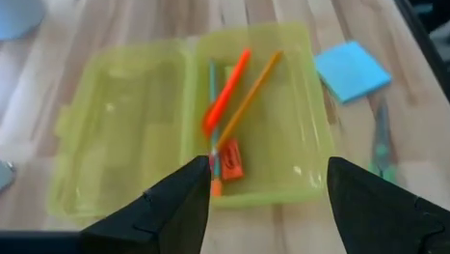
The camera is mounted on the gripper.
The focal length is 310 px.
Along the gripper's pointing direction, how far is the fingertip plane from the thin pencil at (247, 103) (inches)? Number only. 9.7
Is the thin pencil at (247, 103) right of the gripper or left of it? left
